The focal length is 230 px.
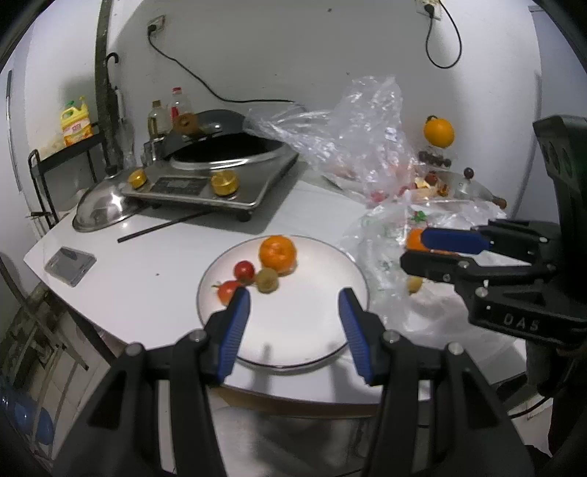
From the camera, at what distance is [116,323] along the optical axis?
20.0cm

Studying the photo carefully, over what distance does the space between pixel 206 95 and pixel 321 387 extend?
0.866 meters

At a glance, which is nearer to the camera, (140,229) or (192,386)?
(192,386)

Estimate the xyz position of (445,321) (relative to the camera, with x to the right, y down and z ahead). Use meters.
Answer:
(0.184, 0.101, 0.210)

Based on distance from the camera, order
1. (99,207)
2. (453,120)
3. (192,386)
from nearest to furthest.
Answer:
(192,386) < (99,207) < (453,120)

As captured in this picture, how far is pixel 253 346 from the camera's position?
0.629ft

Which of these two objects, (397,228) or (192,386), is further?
(397,228)

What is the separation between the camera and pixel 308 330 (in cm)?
20.9

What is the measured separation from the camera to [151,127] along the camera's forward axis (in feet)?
2.106

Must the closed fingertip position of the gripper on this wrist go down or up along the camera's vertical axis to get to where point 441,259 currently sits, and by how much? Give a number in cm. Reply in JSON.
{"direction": "up", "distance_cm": 2.1}

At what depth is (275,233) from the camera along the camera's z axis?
0.360 meters

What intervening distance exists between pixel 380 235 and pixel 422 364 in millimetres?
269

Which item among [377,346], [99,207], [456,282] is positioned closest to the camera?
[377,346]

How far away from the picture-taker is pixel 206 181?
1.157ft

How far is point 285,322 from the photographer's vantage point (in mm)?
218

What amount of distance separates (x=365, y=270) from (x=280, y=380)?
0.461 ft

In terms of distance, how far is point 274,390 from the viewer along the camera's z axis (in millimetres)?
163

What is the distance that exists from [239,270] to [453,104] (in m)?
0.822

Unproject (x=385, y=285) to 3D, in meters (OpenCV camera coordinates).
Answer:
(0.090, 0.047, 0.202)

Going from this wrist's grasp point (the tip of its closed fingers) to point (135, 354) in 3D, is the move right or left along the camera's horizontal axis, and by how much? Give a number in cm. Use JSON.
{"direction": "left", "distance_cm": 5.8}

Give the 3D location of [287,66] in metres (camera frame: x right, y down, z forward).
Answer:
(-0.017, -0.542, 0.569)

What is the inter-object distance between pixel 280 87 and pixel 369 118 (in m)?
0.392

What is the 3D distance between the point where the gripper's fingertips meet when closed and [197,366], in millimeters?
77

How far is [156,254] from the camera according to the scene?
0.311 m

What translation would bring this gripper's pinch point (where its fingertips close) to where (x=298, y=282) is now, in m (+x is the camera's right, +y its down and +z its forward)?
(0.007, 0.019, 0.133)

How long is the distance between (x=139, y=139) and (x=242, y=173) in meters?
0.802

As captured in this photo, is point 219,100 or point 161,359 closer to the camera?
point 161,359
